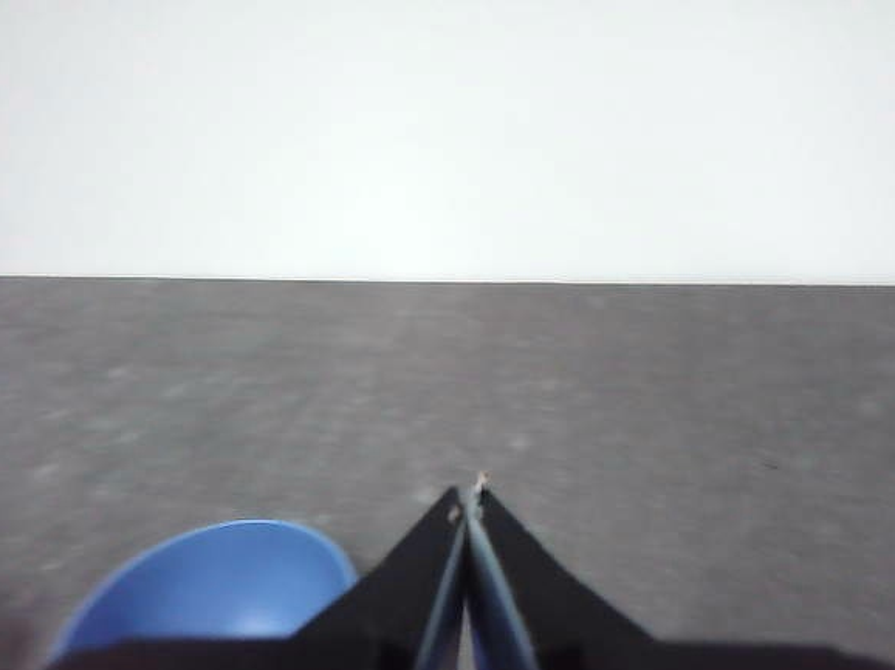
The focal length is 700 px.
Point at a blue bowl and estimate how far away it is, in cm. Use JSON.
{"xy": [209, 594], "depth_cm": 41.0}
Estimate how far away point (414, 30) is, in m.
0.661
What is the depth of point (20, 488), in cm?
55.2
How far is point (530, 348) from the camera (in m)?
0.668
